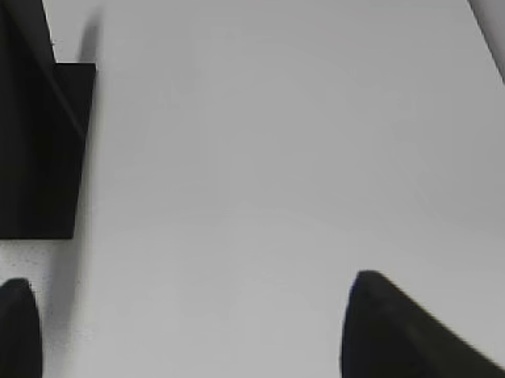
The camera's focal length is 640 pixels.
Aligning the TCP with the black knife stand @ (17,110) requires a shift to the left.
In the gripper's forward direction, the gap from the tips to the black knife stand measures two hundred sixty-three millimetres.
